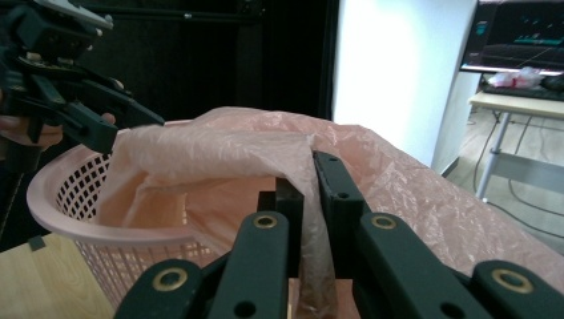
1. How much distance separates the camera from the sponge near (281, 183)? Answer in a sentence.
This image doesn't seem to have a sponge in it.
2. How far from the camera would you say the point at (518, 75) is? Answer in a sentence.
In camera coordinates, the point at (518, 75) has a depth of 1.4 m.
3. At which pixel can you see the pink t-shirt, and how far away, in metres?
This photo doesn't show any pink t-shirt.
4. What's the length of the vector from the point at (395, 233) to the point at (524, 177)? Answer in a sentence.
The actual distance between the point at (395, 233) and the point at (524, 177) is close to 2.0 m.
